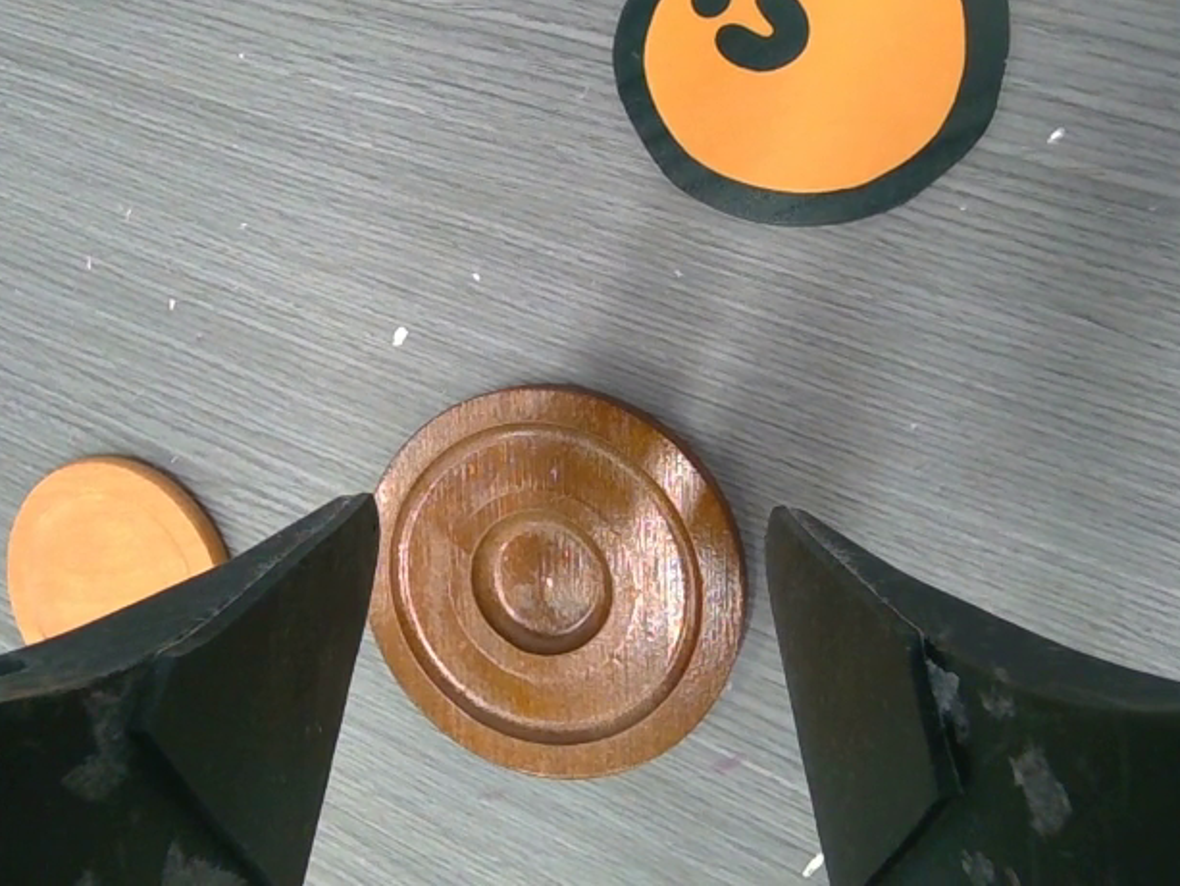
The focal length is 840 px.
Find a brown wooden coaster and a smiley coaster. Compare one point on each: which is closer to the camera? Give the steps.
Brown wooden coaster: pixel (561, 569), depth ≈ 22.7 cm
Smiley coaster: pixel (811, 72), depth ≈ 19.9 cm
Comparison: 19.9 < 22.7
Closer: smiley coaster
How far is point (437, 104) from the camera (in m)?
0.229
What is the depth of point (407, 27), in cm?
22.9
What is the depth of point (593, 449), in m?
0.217
